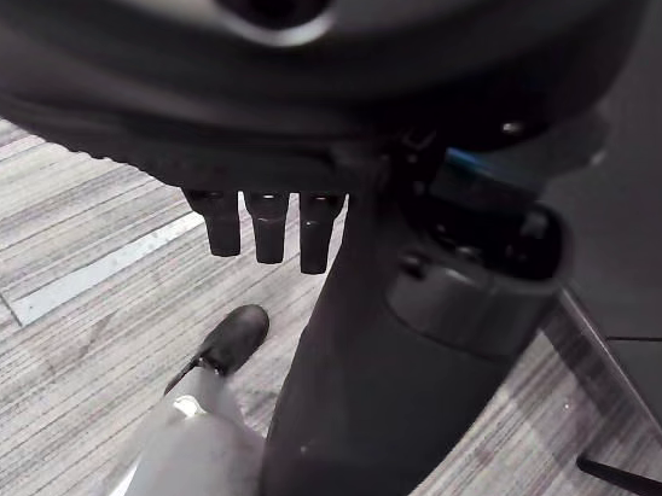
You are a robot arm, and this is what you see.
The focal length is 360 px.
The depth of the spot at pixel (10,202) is 531 mm.
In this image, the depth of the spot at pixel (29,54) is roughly 45 mm.
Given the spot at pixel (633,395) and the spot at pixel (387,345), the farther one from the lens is the spot at pixel (633,395).
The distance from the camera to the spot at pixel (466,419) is 79 mm.
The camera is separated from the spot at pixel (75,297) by 526 mm.
